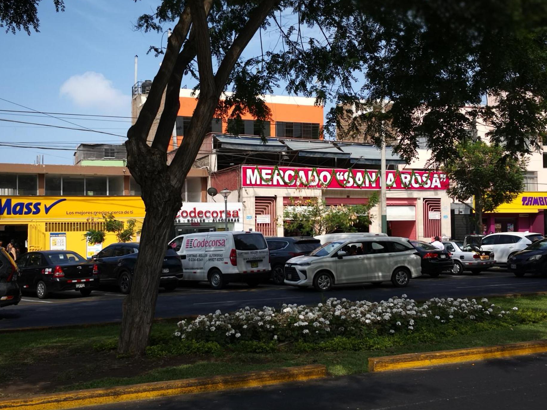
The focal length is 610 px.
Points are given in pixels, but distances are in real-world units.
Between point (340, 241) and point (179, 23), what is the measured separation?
12128 millimetres

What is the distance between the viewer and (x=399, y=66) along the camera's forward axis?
36.9 feet

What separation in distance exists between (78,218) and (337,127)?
84.5 ft

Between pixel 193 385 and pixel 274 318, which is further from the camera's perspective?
pixel 274 318

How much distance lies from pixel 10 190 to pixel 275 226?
15.2 m

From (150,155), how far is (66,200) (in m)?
27.8

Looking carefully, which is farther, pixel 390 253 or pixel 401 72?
pixel 390 253

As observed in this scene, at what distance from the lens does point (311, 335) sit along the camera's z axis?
9.85 metres

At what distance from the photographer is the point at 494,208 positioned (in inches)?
1414

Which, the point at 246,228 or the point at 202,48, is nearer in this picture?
the point at 202,48

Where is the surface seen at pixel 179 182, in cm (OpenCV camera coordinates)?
(-138, -33, 901)

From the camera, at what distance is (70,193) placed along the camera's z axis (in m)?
36.4

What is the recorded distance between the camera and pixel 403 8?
4136 mm

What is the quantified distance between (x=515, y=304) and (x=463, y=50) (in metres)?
7.46

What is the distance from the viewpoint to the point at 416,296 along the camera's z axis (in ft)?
56.3

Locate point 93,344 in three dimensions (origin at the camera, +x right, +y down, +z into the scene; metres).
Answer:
(-2.93, 2.27, 10.01)

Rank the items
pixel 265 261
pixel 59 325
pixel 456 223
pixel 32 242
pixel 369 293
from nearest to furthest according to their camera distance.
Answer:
pixel 59 325
pixel 369 293
pixel 265 261
pixel 32 242
pixel 456 223

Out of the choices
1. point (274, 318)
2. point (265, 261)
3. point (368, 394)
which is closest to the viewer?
point (368, 394)

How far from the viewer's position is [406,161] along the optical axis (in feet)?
45.2

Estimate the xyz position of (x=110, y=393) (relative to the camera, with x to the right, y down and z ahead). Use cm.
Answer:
(-190, 221, 716)

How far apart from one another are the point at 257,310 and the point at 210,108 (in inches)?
152

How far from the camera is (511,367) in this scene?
8575 mm

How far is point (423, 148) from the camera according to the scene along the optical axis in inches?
1784
